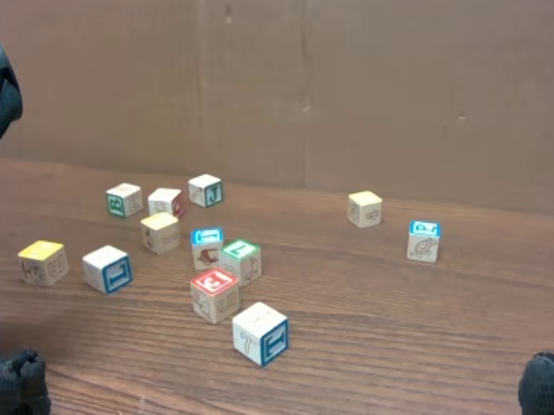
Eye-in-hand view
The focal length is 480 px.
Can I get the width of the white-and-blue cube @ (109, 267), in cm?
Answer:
4.2 cm
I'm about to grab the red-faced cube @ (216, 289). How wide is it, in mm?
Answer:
39 mm
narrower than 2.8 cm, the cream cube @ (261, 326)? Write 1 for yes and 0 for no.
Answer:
0
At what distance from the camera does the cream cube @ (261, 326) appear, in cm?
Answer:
35.1 cm
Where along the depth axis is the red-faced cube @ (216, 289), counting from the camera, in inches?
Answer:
15.5 in
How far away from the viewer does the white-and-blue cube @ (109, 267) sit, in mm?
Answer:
432 mm
